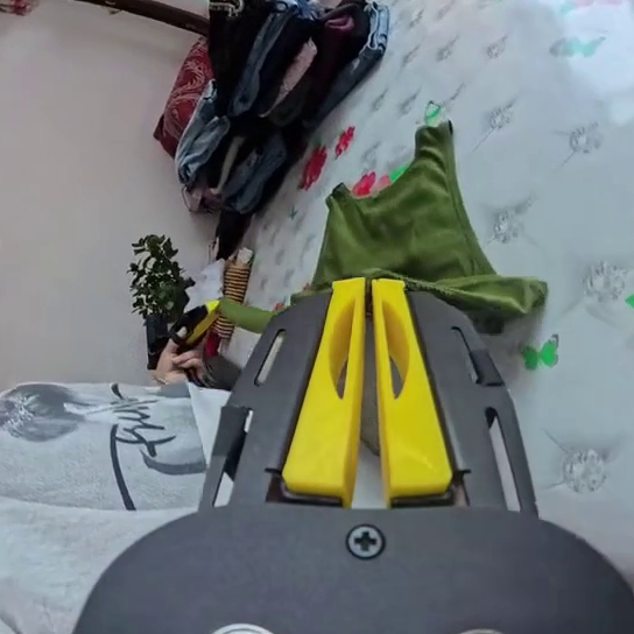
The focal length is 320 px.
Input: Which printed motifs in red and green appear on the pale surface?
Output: Red flowers and green butterflies
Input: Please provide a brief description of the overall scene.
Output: A gripper with yellow jaws faces a green sleeveless garment on a pale, patterned surface. A person in a light printed top is holding another yellow and black tool near the garment. Folded clothes and a leafy plant can be seen in the background.
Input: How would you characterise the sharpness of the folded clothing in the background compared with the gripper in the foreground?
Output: Softer and less detailed
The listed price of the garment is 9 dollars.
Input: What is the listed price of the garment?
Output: 9 dollars
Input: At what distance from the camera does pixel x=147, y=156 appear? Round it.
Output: 157 centimetres
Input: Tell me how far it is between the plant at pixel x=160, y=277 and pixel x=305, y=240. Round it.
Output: 85 centimetres
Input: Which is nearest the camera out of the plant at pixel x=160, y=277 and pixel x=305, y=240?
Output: pixel x=305, y=240
